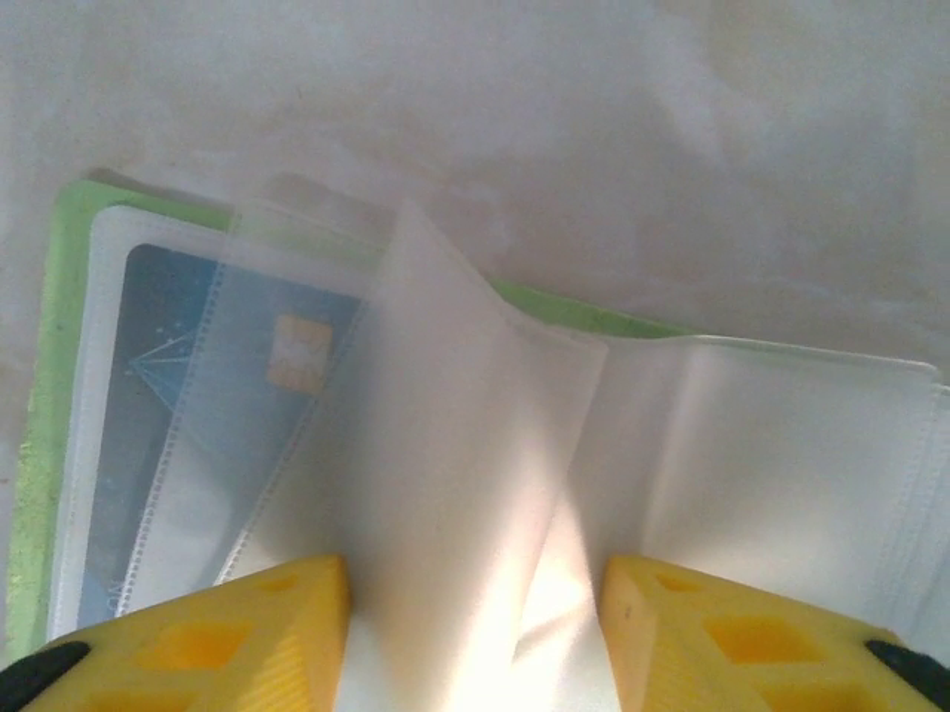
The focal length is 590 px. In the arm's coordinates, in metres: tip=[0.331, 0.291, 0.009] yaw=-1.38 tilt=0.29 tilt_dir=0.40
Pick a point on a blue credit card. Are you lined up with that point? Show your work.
Blue credit card: at (180, 402)
Spot straight below the gripper: (479, 582)
Gap right in the image ≈ -0.046 m
Gap up in the image ≈ 0.029 m
Image right, in the arm's axes = (cos(yaw), sin(yaw)) = (cos(-1.38), sin(-1.38)) = (0.190, -0.982)
Image up, in the arm's axes = (-sin(yaw), cos(yaw)) = (0.982, 0.190)
Move = gap right · image right + gap up · image up = -0.046 · (0.190, -0.982) + 0.029 · (0.982, 0.190) = (0.020, 0.051) m
New position = tip + move = (0.331, 0.291) + (0.020, 0.051) = (0.351, 0.342) m
Distance to move = √(0.020² + 0.051²) = 0.055 m
Lined up (within 0.02 m)? 0.055 ≥ 0.02, so no
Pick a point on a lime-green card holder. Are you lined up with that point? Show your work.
Lime-green card holder: at (67, 297)
Spot straight below the gripper: (479, 582)
Gap right in the image ≈ -0.064 m
Gap up in the image ≈ 0.046 m
Image right, in the arm's axes = (cos(yaw), sin(yaw)) = (cos(-1.38), sin(-1.38)) = (0.190, -0.982)
Image up, in the arm's axes = (-sin(yaw), cos(yaw)) = (0.982, 0.190)
Move = gap right · image right + gap up · image up = -0.064 · (0.190, -0.982) + 0.046 · (0.982, 0.190) = (0.033, 0.072) m
New position = tip + move = (0.331, 0.291) + (0.033, 0.072) = (0.364, 0.363) m
Distance to move = √(0.033² + 0.072²) = 0.079 m
Lined up (within 0.02 m)? 0.079 ≥ 0.02, so no
